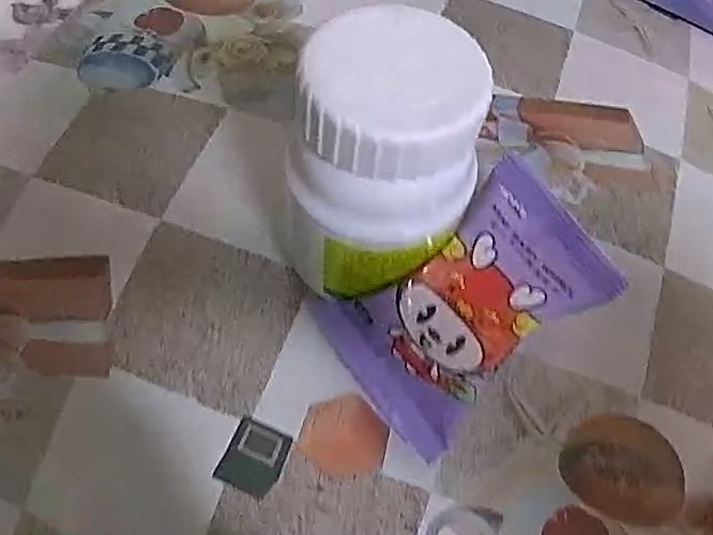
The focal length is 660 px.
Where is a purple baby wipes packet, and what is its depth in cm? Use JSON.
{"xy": [418, 344], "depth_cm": 20.6}
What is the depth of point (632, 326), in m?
0.250
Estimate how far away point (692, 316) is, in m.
0.255
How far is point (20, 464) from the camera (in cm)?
20.5
